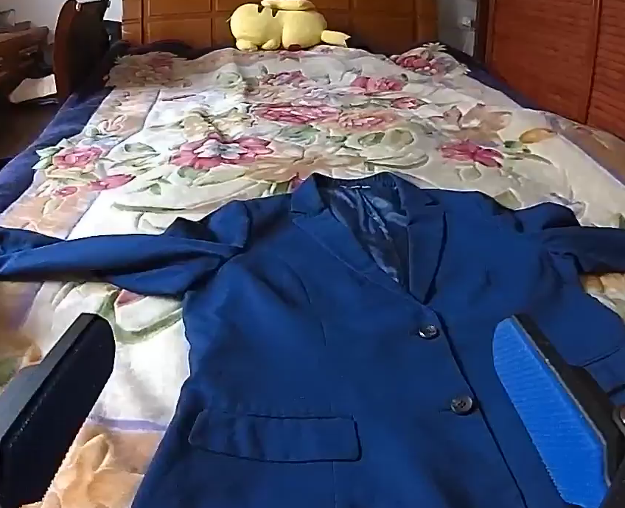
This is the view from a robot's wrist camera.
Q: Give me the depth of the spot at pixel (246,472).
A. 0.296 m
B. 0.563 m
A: A.
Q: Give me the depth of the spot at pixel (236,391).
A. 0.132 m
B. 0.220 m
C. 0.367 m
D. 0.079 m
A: C.
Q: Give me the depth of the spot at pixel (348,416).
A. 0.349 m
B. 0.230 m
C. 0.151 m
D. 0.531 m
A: A.
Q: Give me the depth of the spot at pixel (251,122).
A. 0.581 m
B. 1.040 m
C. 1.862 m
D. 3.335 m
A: B.
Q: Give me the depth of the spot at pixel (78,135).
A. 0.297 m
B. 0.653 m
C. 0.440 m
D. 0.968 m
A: D.
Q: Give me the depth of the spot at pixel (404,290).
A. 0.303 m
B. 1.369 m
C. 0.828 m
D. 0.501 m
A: D.
